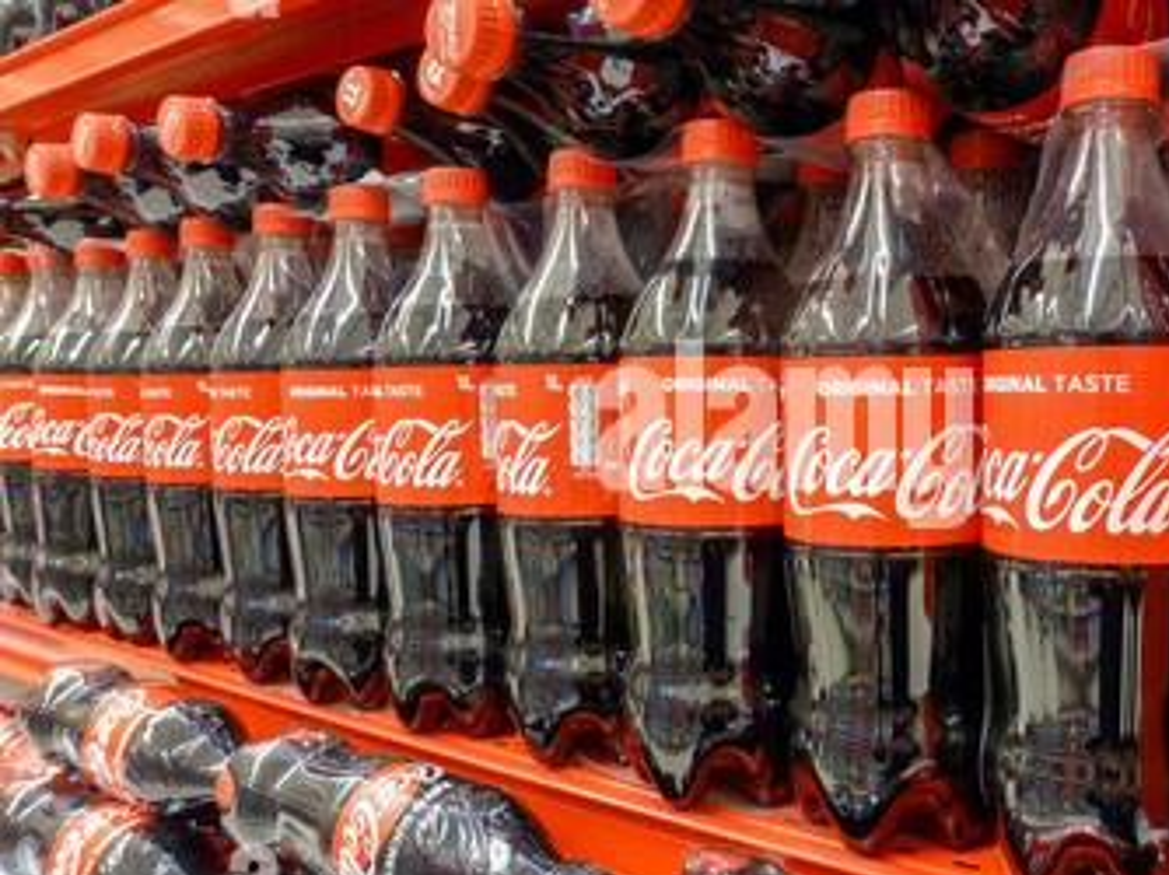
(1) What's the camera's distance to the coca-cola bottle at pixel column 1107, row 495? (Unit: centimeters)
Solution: About 57.9 centimeters.
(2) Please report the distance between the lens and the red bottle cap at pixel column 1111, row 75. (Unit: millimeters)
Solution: Around 596 millimeters.
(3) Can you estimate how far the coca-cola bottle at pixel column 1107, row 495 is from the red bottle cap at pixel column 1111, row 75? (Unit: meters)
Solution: Looks like 0.129 meters.
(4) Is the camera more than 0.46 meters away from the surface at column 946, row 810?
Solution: yes
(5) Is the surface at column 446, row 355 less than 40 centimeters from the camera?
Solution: no
